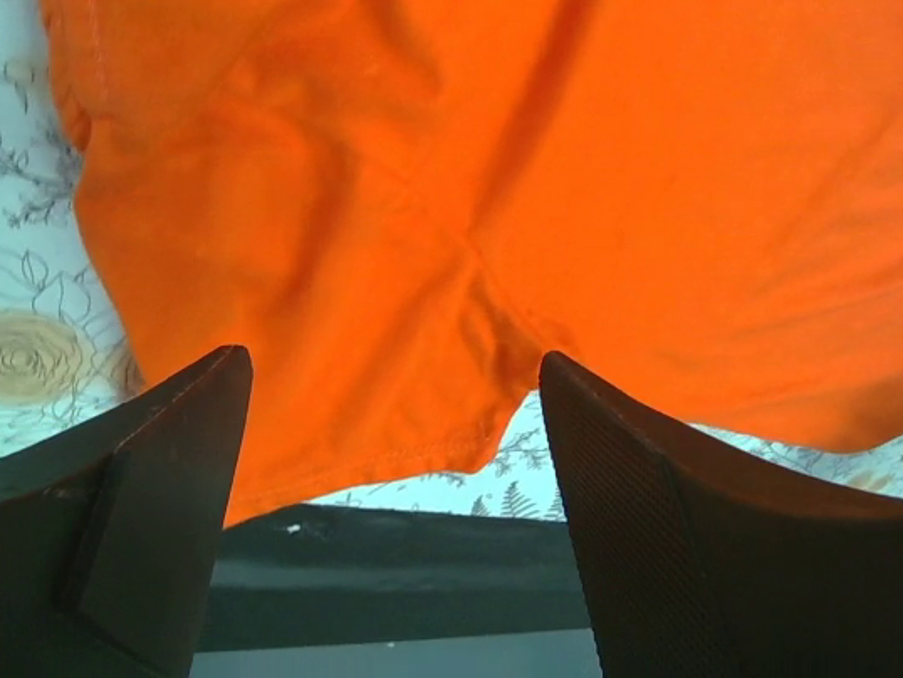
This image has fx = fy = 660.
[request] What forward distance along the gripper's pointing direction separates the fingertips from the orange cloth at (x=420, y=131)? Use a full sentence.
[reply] The forward offset of the orange cloth at (x=420, y=131) from the gripper's fingertips along the approach axis is 0.073 metres.
